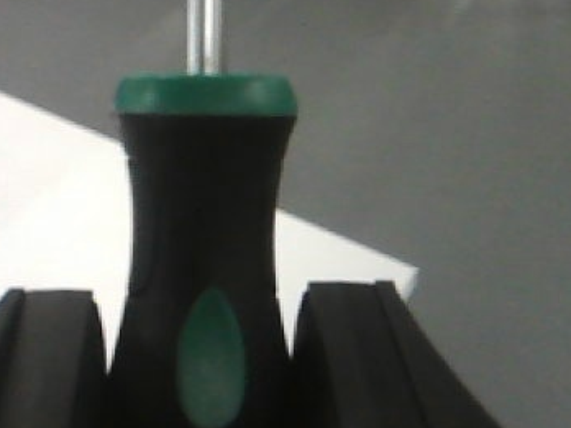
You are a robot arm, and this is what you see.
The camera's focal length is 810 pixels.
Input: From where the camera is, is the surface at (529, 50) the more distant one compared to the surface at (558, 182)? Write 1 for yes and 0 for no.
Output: 1
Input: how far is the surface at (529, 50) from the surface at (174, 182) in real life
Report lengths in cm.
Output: About 224.3 centimeters
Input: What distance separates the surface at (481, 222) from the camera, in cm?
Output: About 173.8 centimeters
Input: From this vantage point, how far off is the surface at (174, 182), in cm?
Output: About 10.1 centimeters
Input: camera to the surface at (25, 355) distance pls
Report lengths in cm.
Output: About 9.3 centimeters
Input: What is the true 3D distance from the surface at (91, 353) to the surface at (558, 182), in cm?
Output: About 183.2 centimeters
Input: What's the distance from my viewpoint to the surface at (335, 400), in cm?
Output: About 8.7 centimeters
